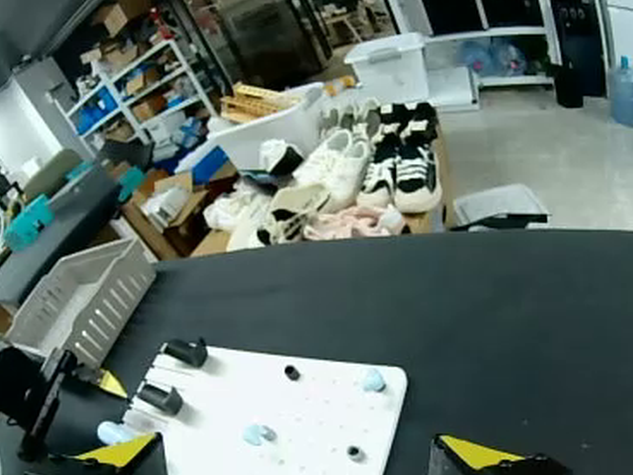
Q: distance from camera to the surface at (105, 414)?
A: 361 millimeters
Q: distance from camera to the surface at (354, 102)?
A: 1333 millimeters
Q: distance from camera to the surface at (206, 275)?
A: 512 millimeters
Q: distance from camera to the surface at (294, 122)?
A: 1163 millimeters
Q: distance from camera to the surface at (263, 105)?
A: 1328 millimeters
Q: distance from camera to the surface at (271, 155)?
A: 1101 millimeters
